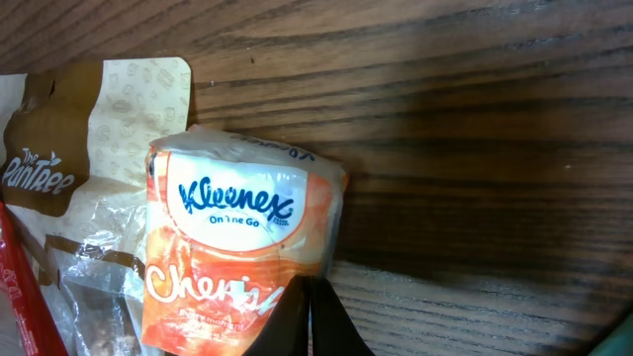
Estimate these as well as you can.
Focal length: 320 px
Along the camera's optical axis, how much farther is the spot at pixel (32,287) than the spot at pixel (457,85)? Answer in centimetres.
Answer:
7.2 centimetres
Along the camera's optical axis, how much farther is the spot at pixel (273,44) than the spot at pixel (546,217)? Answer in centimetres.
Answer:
2.0 centimetres
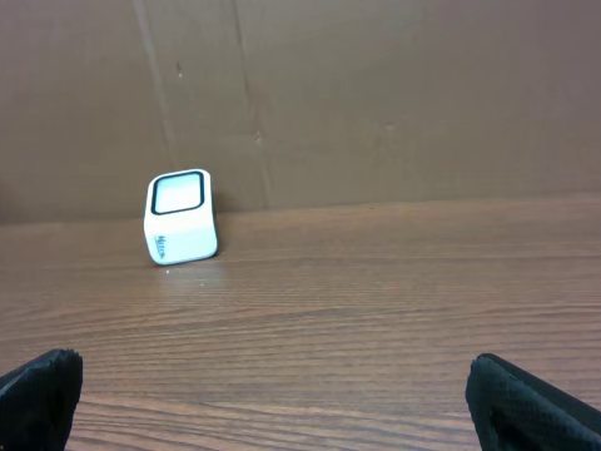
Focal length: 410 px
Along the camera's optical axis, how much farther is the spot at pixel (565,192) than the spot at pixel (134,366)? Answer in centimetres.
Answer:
22.5 centimetres
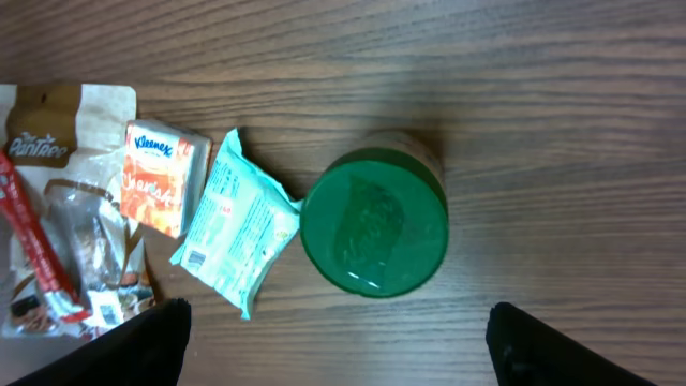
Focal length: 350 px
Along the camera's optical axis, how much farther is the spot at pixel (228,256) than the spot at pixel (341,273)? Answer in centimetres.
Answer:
9.6 centimetres
